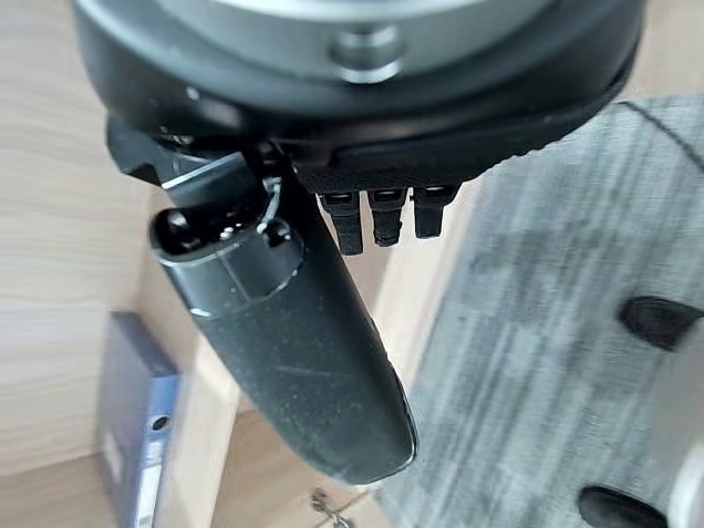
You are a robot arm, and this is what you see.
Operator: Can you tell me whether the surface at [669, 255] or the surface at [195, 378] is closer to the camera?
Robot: surface at [195, 378]
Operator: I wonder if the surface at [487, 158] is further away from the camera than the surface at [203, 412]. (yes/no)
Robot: no
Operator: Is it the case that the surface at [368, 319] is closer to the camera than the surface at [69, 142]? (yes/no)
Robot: yes
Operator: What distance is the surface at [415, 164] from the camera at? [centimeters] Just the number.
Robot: 6.3
